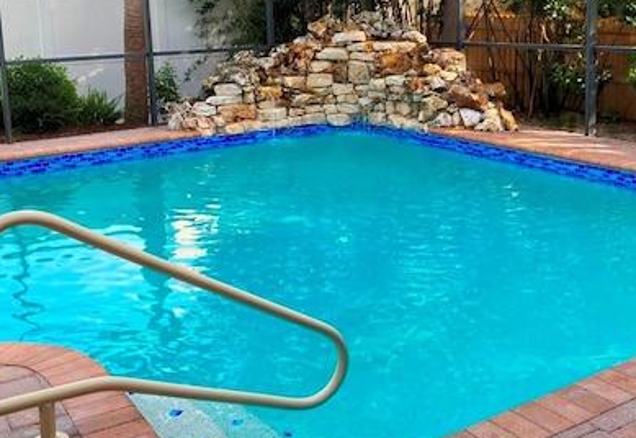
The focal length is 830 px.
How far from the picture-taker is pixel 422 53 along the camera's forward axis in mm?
10264

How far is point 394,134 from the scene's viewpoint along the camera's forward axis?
988 centimetres

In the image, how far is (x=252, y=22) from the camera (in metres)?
11.4

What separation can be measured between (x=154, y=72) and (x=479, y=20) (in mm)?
4353

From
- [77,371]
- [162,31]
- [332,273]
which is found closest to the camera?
[77,371]

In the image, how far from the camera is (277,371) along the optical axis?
405 cm

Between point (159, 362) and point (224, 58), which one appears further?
point (224, 58)

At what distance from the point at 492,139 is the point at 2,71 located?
5237 mm

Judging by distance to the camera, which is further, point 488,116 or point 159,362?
point 488,116

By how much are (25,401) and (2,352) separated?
111cm

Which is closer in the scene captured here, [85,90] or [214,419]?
[214,419]

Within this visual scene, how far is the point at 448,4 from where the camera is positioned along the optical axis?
11.2 m

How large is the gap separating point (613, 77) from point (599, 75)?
361mm

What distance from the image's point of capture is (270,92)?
1036cm

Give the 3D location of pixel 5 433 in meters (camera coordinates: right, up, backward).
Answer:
(-1.06, -0.73, -2.92)

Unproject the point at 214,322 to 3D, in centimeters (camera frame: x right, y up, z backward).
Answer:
(-57, -57, -466)

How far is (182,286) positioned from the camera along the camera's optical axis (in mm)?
5256

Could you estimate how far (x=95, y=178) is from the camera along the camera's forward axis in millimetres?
8297

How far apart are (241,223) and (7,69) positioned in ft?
14.1

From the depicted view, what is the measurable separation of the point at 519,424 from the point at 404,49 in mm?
7863

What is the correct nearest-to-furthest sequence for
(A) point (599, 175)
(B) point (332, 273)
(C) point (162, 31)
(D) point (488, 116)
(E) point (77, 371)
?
(E) point (77, 371)
(B) point (332, 273)
(A) point (599, 175)
(D) point (488, 116)
(C) point (162, 31)

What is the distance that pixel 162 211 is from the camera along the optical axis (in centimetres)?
708

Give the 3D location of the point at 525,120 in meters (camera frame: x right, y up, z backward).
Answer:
(2.64, 1.25, -10.41)
